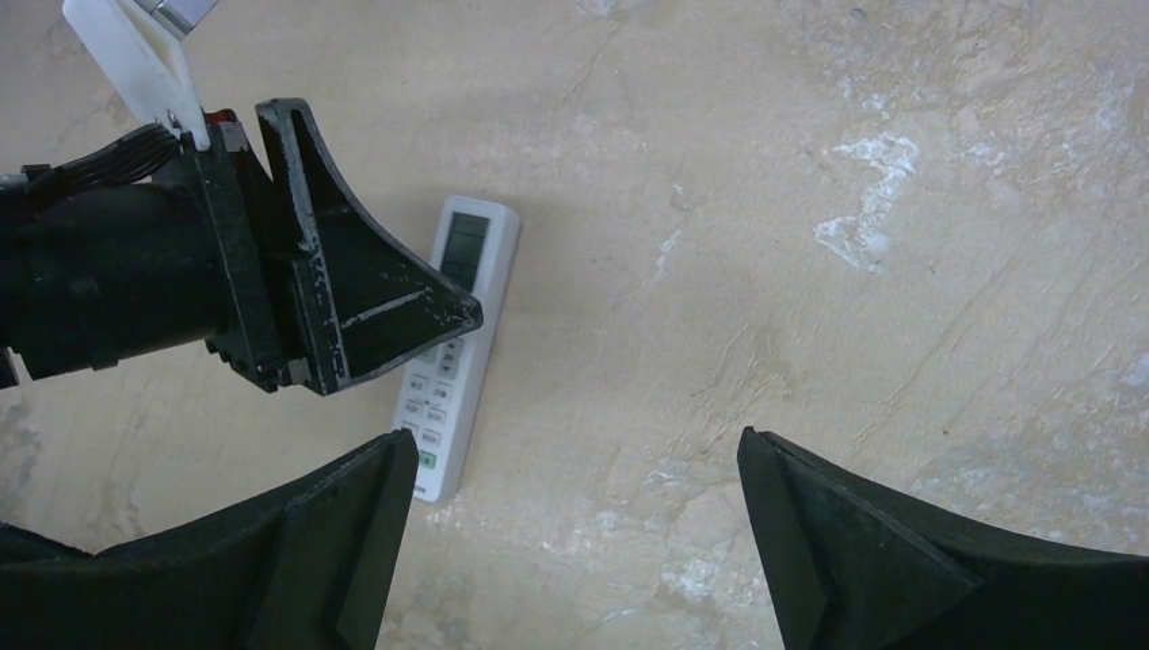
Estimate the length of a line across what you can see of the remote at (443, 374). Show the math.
Actual size ≈ 14.8 cm
Edge pixels: (415, 494), (485, 201)
Size in the image = √((485 − 415)² + (494 − 201)²) = 301 px
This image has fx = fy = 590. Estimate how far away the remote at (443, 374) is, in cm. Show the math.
Distance from the camera = focal length × actual size / size in the image = 590 × 14.8 / 301 = 29.0 cm
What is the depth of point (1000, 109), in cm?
23.9
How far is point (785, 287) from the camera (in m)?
0.260
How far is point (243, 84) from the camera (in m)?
0.367
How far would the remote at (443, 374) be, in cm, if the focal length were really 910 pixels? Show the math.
Distance from the camera = focal length × actual size / size in the image = 910 × 14.8 / 301 = 44.7 cm
